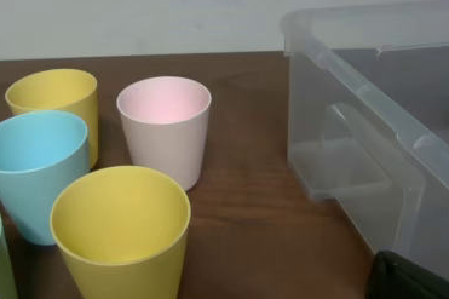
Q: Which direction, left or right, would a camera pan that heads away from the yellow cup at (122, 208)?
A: right
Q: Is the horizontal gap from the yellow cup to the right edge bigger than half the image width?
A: yes
